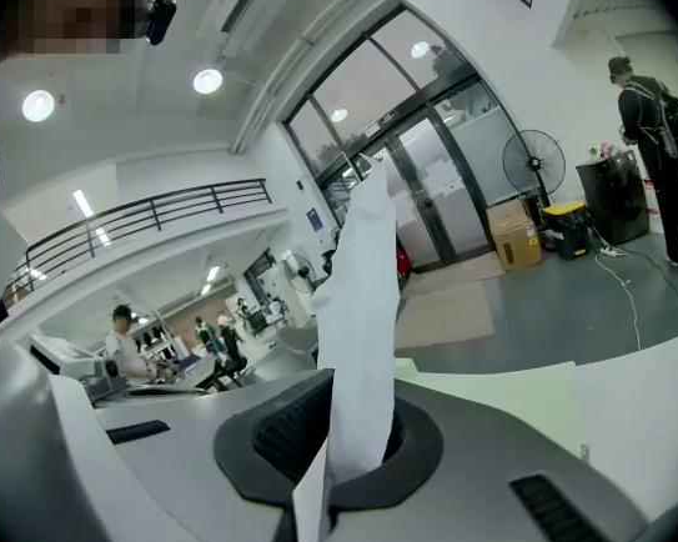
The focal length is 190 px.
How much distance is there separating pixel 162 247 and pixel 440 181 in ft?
15.291

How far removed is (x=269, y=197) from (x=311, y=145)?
165.8 cm

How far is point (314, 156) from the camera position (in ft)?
12.405

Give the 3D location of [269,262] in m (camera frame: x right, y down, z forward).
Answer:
(-2.269, -0.273, 5.906)

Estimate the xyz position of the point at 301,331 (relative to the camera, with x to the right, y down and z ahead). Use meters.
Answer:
(-0.288, 0.468, 1.397)

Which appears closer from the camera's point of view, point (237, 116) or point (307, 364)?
point (307, 364)

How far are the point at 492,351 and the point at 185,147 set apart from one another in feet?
19.795

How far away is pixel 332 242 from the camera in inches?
155.40

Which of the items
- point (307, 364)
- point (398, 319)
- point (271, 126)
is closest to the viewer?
point (307, 364)

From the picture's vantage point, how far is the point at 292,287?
449.1cm

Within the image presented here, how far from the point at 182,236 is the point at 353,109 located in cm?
385.5

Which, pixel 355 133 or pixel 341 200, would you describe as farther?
pixel 341 200

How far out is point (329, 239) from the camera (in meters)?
3.970

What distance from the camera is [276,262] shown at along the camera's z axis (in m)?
5.663

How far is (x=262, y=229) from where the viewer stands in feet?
13.170

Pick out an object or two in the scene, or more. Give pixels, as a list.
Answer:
- sheet [363, 297]

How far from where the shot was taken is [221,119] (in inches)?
144.57

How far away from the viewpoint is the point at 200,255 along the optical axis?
3458 millimetres
